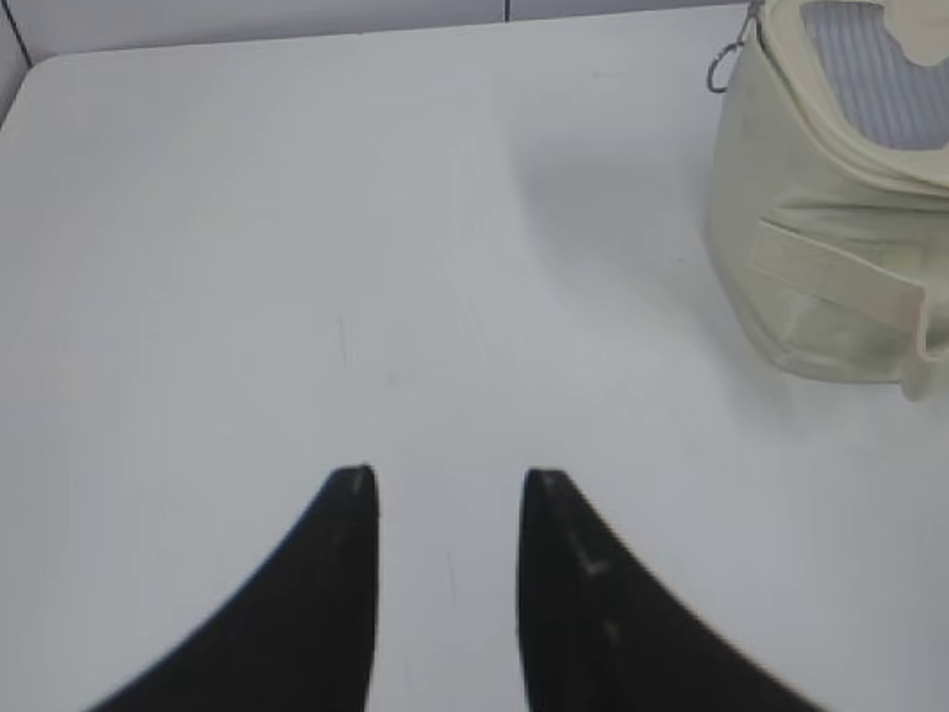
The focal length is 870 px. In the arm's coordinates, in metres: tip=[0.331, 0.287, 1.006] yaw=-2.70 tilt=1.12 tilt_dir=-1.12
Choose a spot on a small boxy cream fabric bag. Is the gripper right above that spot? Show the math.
Small boxy cream fabric bag: at (857, 198)
Going straight down, the gripper lands: below the picture
Error right in the picture ≈ 0.170 m
Error up in the picture ≈ 0.219 m
Picture right, in the arm's axes = (cos(yaw), sin(yaw)) = (cos(-2.70), sin(-2.70)) = (-0.904, -0.427)
Picture up, in the arm's axes = (-sin(yaw), cos(yaw)) = (0.427, -0.904)
Move = error right * picture right + error up * picture up = 0.170 * (-0.904, -0.427) + 0.219 * (0.427, -0.904) = (-0.060, -0.271) m
New position = tip + move = (0.331, 0.287) + (-0.060, -0.271) = (0.271, 0.016) m
Length of the move = sqrt((-0.060)^2 + (-0.271)^2) = 0.278 m
Lined up (within 0.02 m)? 0.278 >= 0.02, so no
